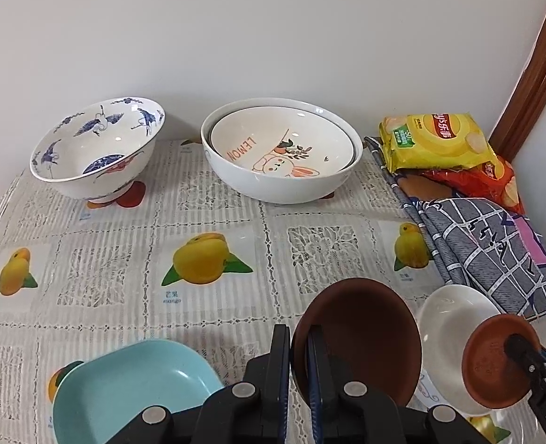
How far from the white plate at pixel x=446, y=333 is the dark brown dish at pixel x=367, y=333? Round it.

16 centimetres

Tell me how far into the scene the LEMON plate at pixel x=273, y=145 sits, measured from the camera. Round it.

41 centimetres

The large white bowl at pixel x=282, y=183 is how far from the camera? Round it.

28 centimetres

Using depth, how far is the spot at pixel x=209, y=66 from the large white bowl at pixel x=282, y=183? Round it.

23 centimetres

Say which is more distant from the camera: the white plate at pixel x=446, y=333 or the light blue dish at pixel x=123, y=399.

The white plate

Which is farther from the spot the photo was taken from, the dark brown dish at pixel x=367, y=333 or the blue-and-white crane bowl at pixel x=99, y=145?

The blue-and-white crane bowl

